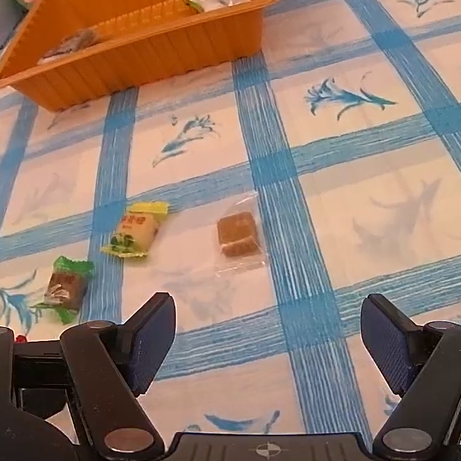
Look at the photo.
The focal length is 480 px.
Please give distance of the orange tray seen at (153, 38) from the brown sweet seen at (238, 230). Looks like 18.9 cm.
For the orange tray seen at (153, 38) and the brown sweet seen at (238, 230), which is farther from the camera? It's the orange tray.
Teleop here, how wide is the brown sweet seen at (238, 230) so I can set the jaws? My estimate is 2.1 cm.
